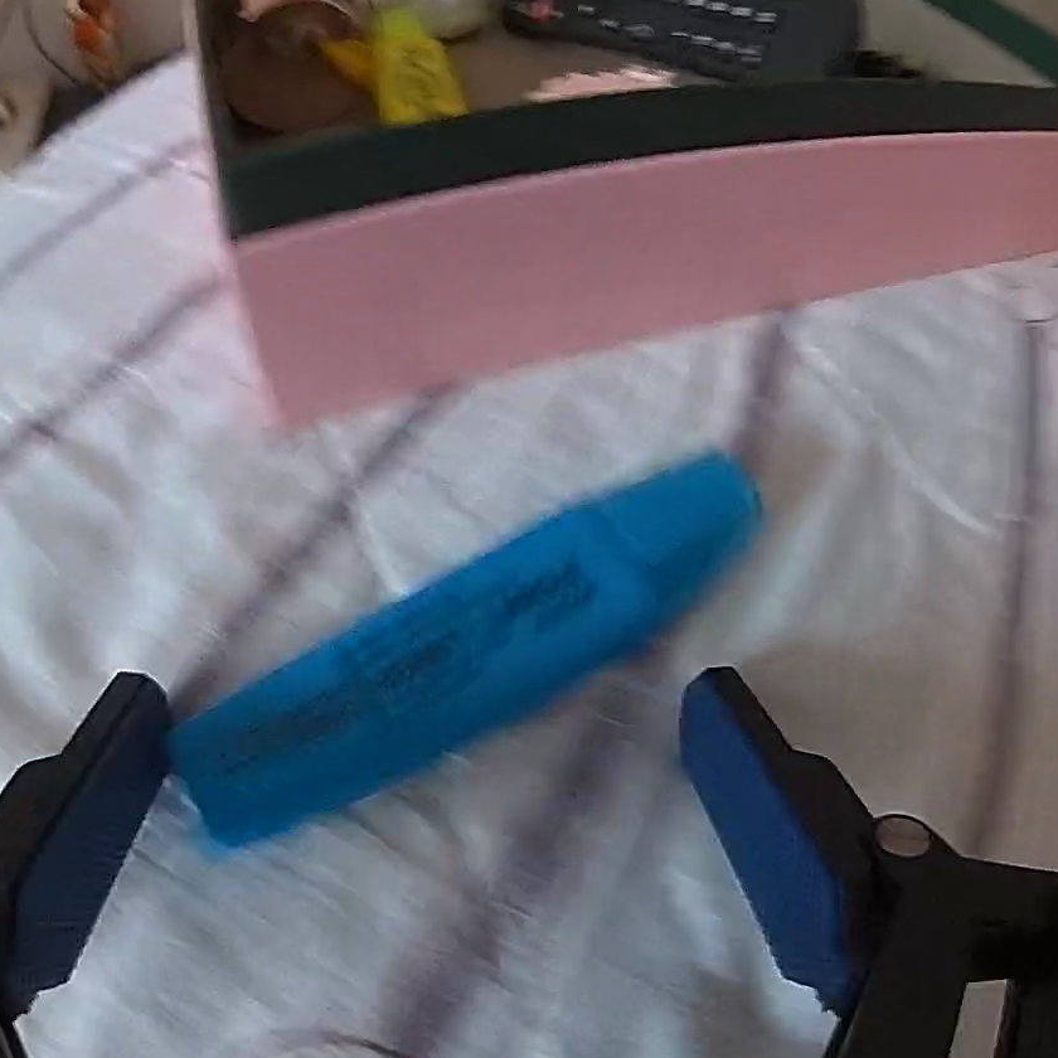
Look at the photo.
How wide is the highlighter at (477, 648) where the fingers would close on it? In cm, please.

2.4cm

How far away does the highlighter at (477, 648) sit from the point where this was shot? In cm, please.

10.9cm

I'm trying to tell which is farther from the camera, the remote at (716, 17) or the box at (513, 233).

The remote

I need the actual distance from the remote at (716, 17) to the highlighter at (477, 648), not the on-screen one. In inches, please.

7.9in

